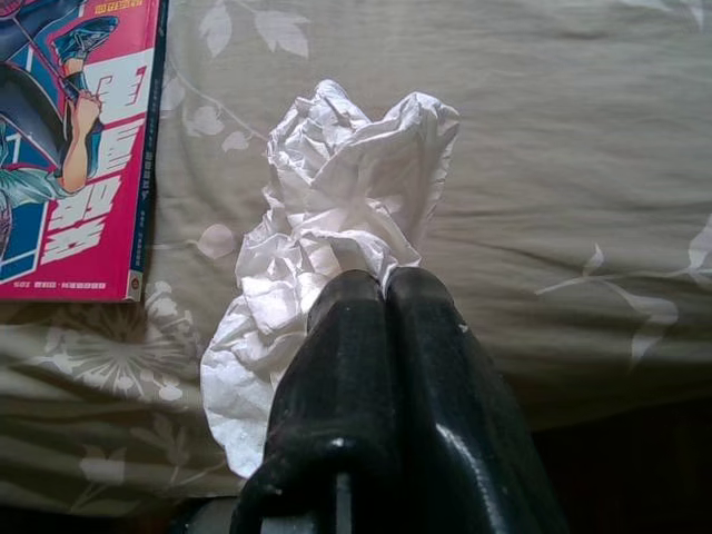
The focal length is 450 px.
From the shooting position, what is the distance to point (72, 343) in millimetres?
259

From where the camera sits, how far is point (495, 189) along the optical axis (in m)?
0.287

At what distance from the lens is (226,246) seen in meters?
0.265

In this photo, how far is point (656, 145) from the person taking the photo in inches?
11.84

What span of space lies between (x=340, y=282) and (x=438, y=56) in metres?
0.266

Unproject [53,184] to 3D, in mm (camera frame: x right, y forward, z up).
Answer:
(-175, 258, 50)

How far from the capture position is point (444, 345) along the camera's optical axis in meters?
0.063

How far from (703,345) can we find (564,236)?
130 millimetres

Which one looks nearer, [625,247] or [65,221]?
[65,221]

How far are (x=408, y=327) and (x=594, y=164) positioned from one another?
285mm

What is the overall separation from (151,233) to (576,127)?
283mm

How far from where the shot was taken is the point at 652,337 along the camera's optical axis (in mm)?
303

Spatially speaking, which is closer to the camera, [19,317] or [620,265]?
[19,317]

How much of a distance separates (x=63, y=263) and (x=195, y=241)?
0.072m

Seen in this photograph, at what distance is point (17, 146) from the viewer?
0.260 m

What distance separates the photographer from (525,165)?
0.292 metres

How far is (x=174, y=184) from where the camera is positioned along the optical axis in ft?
0.874

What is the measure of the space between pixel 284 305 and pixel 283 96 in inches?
8.33

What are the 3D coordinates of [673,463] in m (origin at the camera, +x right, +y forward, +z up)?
(0.609, 0.850, -0.370)

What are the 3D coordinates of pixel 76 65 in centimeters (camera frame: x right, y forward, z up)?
(-17.3, 27.3, 12.7)

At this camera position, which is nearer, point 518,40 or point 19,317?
point 19,317
